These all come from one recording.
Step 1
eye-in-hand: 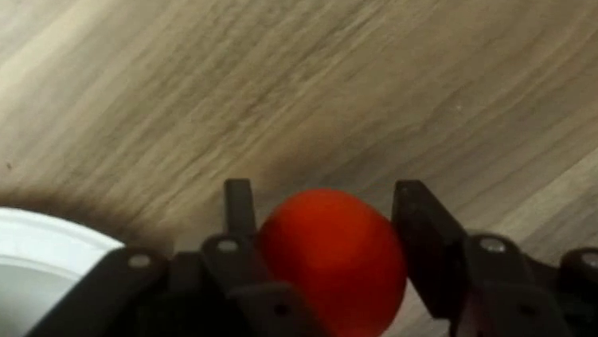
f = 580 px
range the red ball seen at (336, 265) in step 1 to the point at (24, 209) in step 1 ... 0.121 m
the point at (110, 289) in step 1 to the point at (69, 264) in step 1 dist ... 0.105 m
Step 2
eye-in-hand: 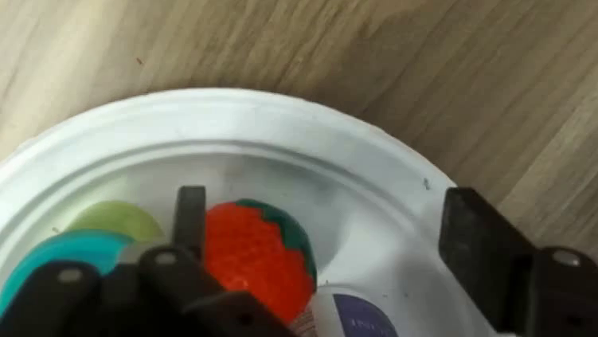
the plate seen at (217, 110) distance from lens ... 0.181 m
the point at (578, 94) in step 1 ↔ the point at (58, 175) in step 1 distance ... 0.186 m
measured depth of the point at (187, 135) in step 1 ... 0.204 m
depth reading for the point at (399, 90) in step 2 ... 0.204 m
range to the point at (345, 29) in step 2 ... 0.196 m
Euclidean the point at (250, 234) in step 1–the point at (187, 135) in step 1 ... 0.082 m
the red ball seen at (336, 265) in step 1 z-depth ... 0.149 m
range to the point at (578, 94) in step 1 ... 0.219 m
